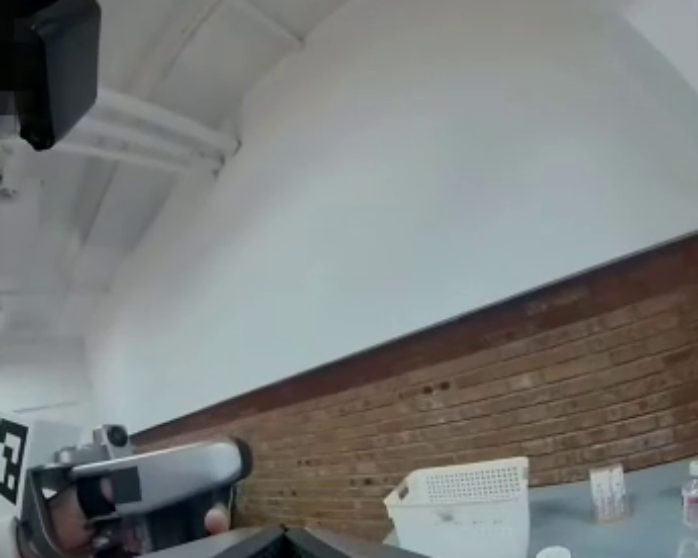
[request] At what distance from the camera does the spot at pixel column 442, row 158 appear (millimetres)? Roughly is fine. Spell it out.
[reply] One thousand one hundred eighteen millimetres.
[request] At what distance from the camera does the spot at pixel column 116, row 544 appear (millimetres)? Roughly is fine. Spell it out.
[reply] One hundred fourteen millimetres.
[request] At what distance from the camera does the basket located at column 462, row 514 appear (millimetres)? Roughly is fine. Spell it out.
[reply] Five hundred forty-nine millimetres.
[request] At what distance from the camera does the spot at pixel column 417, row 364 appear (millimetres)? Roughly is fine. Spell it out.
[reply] One thousand one hundred seventy-nine millimetres.
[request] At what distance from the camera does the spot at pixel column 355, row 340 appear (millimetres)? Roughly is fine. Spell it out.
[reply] One thousand one hundred seventy-nine millimetres.
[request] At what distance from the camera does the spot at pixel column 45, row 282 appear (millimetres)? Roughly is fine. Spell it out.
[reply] Two thousand seventy-nine millimetres.
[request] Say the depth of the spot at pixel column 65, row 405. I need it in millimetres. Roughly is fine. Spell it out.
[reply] Two thousand five hundred fifty-one millimetres.
